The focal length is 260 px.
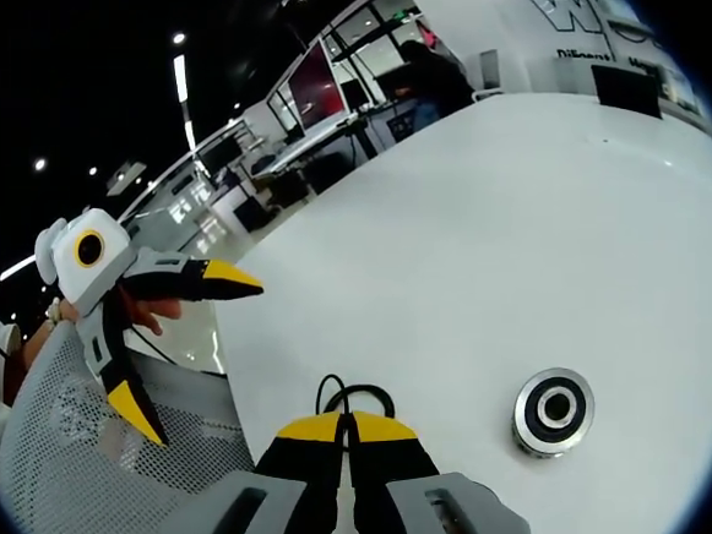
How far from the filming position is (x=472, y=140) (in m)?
0.417

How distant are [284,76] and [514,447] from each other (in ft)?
18.658

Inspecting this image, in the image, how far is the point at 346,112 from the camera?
55.1cm

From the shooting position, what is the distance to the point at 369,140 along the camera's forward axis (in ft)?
2.442

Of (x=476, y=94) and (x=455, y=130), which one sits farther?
(x=476, y=94)

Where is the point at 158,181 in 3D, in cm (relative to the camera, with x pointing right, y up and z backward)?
(-403.7, 184.9, -401.0)

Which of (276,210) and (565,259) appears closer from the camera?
(565,259)

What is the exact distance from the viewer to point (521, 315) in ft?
0.452

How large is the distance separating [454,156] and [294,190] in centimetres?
328.9

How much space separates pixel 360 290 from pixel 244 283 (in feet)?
0.332

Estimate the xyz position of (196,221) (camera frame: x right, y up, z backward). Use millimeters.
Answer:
(-3223, 985, -4511)

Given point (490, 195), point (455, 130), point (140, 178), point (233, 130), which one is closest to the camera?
point (490, 195)

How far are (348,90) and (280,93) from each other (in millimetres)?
3051

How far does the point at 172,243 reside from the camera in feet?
14.203

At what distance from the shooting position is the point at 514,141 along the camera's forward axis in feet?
1.120

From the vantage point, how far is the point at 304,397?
0.542 ft

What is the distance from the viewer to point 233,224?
353.1 cm

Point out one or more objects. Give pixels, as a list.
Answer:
- thin black rubber ring [348,391]
- metal wheel [554,410]
